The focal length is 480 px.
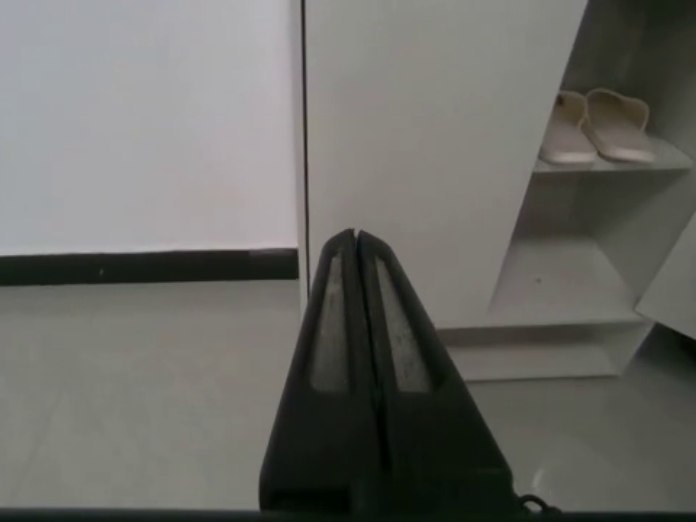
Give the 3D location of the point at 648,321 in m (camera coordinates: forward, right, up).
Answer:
(0.649, 0.398, -0.080)

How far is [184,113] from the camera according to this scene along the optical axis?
0.667 metres

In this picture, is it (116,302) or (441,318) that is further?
(116,302)

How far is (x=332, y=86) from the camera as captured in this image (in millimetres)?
406

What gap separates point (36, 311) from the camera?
783mm

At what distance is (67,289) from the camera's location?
0.823 m

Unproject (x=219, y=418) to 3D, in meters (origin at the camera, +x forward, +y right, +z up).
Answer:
(0.651, -0.181, -0.222)

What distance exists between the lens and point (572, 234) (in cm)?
78.8

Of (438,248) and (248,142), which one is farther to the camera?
(248,142)

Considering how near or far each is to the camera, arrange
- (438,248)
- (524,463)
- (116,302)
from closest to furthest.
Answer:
(438,248)
(524,463)
(116,302)

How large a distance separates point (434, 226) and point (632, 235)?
33.8 centimetres

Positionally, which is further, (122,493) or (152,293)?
(152,293)

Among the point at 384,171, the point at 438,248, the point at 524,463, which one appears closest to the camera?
the point at 384,171

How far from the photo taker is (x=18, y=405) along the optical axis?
0.649 meters

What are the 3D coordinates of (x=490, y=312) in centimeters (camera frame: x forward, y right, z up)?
(64.9, 19.0, -7.0)

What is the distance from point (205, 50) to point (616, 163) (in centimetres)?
53.0

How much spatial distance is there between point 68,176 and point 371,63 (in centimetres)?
54.8

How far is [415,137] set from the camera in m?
0.448

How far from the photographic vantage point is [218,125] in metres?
0.683

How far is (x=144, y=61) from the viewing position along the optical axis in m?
0.619

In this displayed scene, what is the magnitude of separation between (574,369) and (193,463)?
57.4 cm

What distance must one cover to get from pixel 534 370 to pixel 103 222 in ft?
2.387

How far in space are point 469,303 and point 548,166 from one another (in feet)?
0.613
